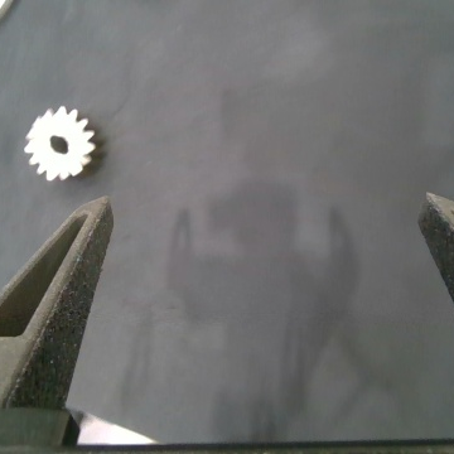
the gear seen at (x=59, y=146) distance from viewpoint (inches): 10.5
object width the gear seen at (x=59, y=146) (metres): 0.043
